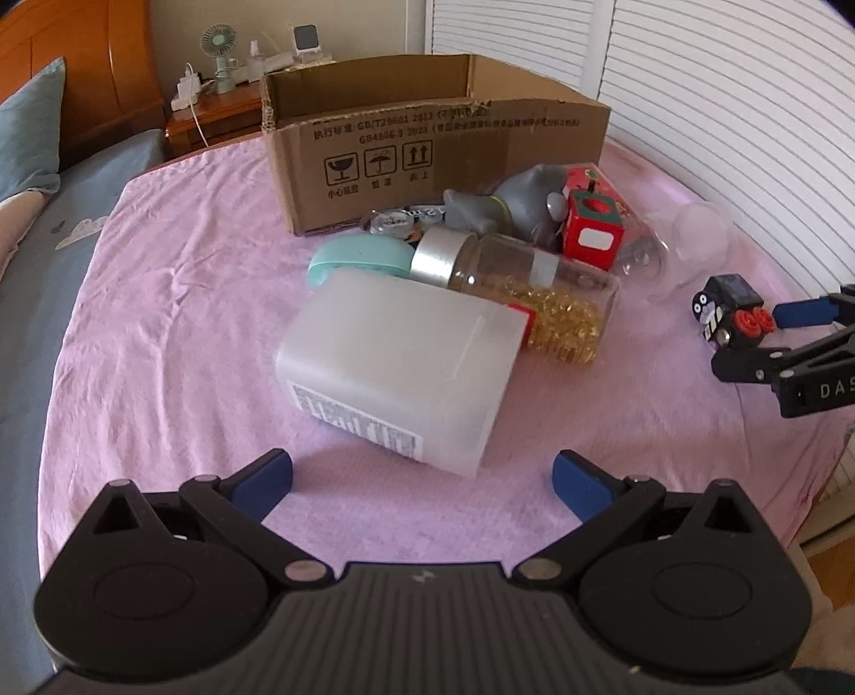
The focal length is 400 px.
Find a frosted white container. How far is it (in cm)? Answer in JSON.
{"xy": [407, 365], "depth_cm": 13.0}
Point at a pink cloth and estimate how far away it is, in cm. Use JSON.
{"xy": [167, 392], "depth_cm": 16.7}
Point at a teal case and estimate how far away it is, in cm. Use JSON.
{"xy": [369, 252], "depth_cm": 19.5}
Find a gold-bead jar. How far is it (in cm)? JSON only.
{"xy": [568, 295], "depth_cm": 15.4}
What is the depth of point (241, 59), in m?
0.806
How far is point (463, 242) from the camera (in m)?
0.171
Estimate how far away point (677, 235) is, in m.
0.251
